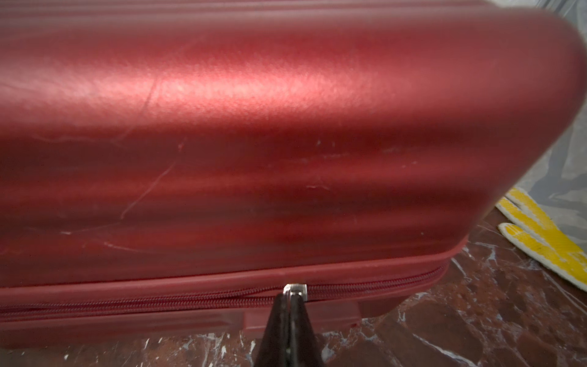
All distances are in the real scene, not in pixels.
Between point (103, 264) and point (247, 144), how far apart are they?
8.1cm

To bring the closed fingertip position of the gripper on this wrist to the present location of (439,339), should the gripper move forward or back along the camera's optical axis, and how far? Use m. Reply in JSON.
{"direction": "forward", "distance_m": 0.124}

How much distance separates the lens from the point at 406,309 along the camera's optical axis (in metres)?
0.238

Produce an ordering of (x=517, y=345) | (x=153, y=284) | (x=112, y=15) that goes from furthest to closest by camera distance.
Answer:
(x=517, y=345)
(x=153, y=284)
(x=112, y=15)

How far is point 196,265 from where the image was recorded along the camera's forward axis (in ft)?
0.303

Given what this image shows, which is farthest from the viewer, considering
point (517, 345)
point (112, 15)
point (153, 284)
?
point (517, 345)

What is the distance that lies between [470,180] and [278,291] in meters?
0.092

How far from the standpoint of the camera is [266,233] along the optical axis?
0.083 metres

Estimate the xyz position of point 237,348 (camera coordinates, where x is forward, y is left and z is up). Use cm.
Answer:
(21.2, 5.0, -15.6)

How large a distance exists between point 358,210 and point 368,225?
1.1 cm

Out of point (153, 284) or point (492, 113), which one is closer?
point (492, 113)

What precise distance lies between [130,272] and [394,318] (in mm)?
259

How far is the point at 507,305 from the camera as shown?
0.242 m

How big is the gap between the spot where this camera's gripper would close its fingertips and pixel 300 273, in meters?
0.013

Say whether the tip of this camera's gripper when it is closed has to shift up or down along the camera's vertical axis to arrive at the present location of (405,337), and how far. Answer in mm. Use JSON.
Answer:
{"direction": "down", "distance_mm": 101}

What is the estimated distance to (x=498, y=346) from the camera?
21.5 cm

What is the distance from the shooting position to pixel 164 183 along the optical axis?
6.6 centimetres

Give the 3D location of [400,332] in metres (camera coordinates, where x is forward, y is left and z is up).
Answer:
(0.223, -0.123, -0.149)

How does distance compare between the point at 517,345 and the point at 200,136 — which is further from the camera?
the point at 517,345

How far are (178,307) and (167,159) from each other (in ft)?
0.255

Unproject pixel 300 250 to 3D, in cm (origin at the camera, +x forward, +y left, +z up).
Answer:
(9.1, -0.6, -2.7)

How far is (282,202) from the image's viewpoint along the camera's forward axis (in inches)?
2.94

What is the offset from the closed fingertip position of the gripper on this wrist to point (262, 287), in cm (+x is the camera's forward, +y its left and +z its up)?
(0.8, 1.3, 0.3)

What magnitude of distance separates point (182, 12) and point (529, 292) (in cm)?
41.6

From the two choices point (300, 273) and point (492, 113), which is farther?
point (300, 273)

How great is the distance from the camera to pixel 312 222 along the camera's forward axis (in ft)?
0.266

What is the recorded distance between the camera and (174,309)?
10.5 centimetres
